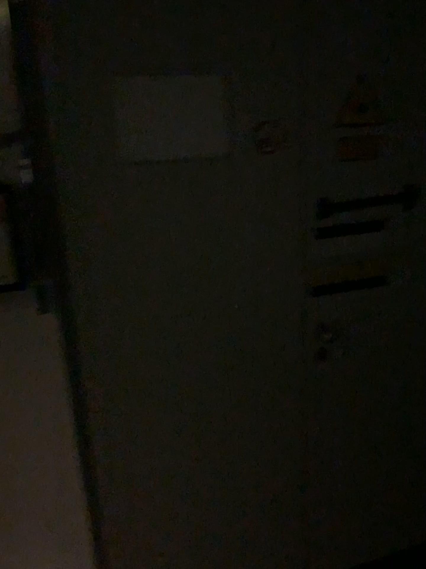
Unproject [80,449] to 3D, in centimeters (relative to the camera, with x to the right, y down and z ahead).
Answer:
(-39, 50, 139)

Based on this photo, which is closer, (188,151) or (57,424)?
(188,151)

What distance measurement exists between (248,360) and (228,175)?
22.4 inches

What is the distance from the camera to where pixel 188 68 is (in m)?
1.22

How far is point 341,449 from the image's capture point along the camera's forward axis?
1.67 m

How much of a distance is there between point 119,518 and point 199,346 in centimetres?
60

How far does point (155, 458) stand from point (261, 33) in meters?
1.26

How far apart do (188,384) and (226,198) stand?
57 cm

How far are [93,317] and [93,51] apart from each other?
68 centimetres

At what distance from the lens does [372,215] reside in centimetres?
149

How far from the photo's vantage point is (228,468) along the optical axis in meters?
1.55

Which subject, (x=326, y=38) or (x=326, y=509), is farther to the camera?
(x=326, y=509)

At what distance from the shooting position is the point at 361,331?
1580 mm

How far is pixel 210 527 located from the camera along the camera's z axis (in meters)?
1.59

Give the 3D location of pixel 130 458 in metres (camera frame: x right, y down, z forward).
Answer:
(-0.25, 0.55, 1.44)

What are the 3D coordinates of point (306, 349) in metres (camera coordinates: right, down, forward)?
(0.31, 0.23, 1.53)

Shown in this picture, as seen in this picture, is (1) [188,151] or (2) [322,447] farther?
(2) [322,447]

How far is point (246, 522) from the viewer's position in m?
1.63

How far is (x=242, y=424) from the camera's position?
60.1 inches

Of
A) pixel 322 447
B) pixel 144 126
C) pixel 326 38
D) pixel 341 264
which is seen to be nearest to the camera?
pixel 144 126

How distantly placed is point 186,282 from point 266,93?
567 millimetres

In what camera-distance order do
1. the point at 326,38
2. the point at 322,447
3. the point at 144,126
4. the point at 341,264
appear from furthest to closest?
the point at 322,447 > the point at 341,264 > the point at 326,38 > the point at 144,126

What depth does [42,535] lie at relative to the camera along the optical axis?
1.43m
